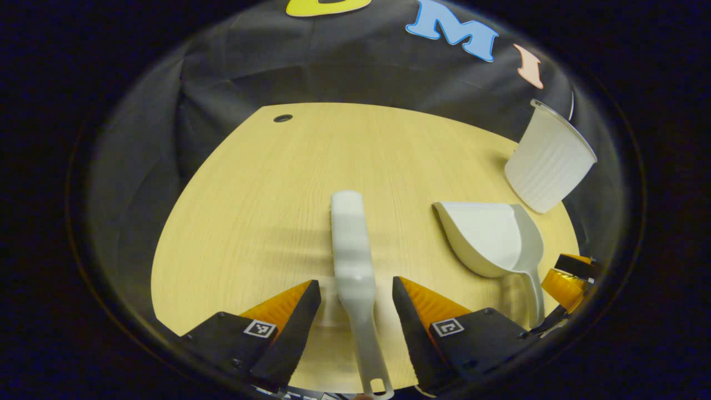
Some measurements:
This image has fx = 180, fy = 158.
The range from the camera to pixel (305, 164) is 31.6 cm.
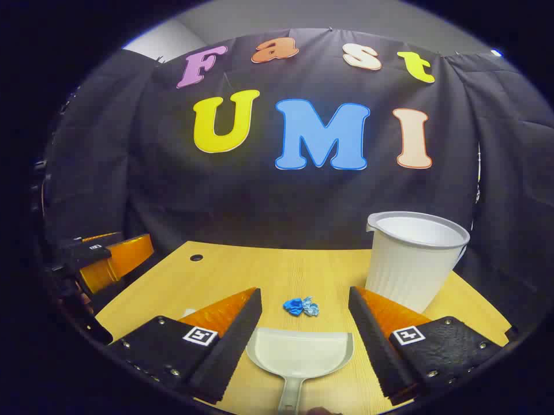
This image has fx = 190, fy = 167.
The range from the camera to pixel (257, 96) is 57.2 cm.
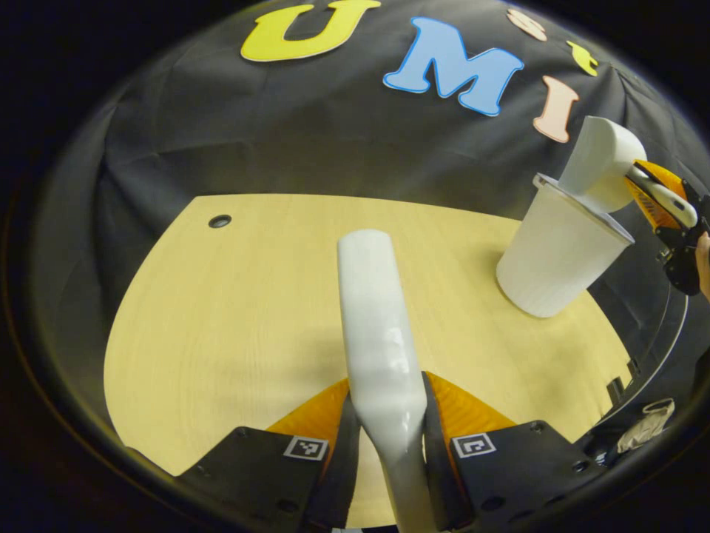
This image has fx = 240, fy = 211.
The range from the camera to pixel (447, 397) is 10.3 cm.
